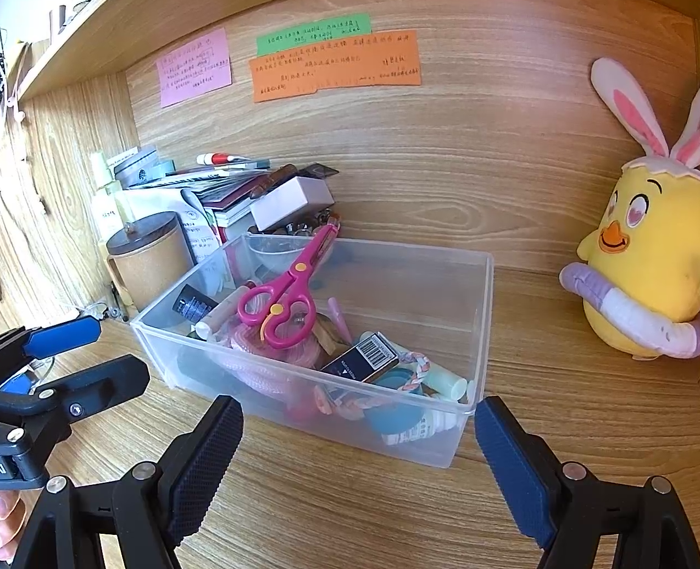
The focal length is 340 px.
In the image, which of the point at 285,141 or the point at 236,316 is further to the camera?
the point at 285,141

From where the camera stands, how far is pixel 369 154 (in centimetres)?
37.5

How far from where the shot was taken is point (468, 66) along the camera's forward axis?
28.0 cm

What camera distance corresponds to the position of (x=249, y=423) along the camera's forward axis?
23.8cm

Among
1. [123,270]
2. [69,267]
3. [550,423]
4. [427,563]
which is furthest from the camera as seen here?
[69,267]

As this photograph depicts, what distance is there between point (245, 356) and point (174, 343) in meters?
0.071

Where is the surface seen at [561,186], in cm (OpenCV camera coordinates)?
(22.7, -11.1, 30.5)

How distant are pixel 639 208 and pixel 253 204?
38.5 centimetres

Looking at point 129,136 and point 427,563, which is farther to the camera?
point 129,136

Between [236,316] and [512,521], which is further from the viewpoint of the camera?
[236,316]

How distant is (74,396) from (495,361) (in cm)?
28.5

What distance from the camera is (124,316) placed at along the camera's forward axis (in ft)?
1.239

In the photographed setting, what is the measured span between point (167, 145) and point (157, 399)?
407 millimetres

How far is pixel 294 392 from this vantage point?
0.640ft

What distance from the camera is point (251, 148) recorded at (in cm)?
42.2

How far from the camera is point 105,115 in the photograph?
15.54 inches

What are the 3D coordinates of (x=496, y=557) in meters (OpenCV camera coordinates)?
(0.082, 0.151, 0.131)

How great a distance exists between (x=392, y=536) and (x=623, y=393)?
8.56 inches

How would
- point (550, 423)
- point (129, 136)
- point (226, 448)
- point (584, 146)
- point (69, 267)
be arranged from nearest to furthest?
point (226, 448), point (550, 423), point (584, 146), point (69, 267), point (129, 136)

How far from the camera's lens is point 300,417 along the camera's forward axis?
21.3 centimetres

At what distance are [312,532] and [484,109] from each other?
0.392m

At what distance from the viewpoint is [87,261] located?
41.9 cm

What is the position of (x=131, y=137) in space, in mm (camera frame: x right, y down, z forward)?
(-372, -261, 455)
